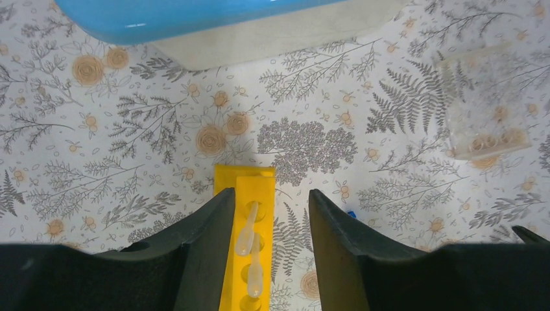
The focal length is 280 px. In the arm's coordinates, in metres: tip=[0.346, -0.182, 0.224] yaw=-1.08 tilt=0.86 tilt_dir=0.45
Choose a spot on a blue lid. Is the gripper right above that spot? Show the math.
Blue lid: at (120, 22)
Spot straight below the gripper: (268, 175)
Error right in the image ~ -0.096 m
Error up in the image ~ 0.105 m
Image right, in the arm's axes = (cos(yaw), sin(yaw)) = (cos(-1.08), sin(-1.08)) = (0.471, -0.882)
Image up, in the arm's axes = (-sin(yaw), cos(yaw)) = (0.882, 0.471)
Move = error right * image right + error up * image up = -0.096 * (0.471, -0.882) + 0.105 * (0.882, 0.471) = (0.047, 0.134) m
New position = tip + move = (0.346, -0.182) + (0.047, 0.134) = (0.393, -0.048) m
Distance to move = sqrt(0.047**2 + 0.134**2) = 0.142 m
Lined up (within 0.02 m)? 0.142 >= 0.02, so no
